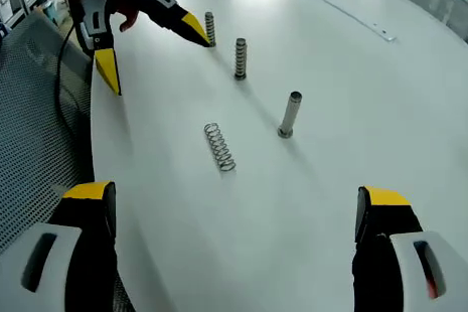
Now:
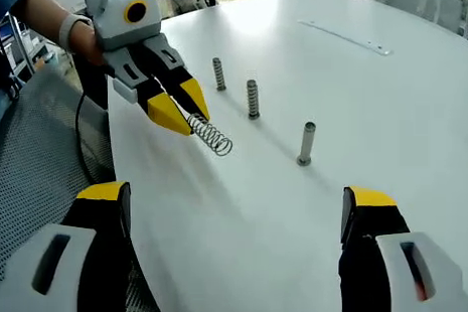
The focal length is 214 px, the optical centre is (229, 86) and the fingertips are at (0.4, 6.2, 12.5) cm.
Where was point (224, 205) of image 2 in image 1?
[198, 168]
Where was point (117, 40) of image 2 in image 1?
out of view
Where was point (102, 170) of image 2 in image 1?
[80, 117]
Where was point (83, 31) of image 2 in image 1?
out of view
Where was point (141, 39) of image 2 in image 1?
out of view
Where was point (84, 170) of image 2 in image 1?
[60, 119]
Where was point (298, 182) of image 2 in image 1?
[277, 154]
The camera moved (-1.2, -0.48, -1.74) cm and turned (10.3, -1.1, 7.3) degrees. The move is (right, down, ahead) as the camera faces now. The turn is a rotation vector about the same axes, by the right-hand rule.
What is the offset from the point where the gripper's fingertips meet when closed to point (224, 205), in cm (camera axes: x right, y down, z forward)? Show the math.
Match in image 1: (198, 168)
Lens distortion: too large to triangulate
Depth ≈ 19.8 cm
Right of the camera ≈ -0.5 cm
Down from the camera ≈ 12.3 cm
From the fingertips = (right, down, depth) − fingertips = (-0.5, 12.3, 19.8) − (0.4, 6.2, 12.5) = (-0.9, 6.1, 7.3) cm
Between the fingers? no
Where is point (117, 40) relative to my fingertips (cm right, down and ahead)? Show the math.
Match in image 1: out of view, so can't triangulate
Depth ≈ 20.7 cm
Right of the camera ≈ -12.3 cm
Down from the camera ≈ -5.1 cm
From the fingertips = (right, down, depth) − fingertips = (-12.3, -5.1, 20.7) − (0.4, 6.2, 12.5) = (-12.7, -11.3, 8.2) cm
Between the fingers? no
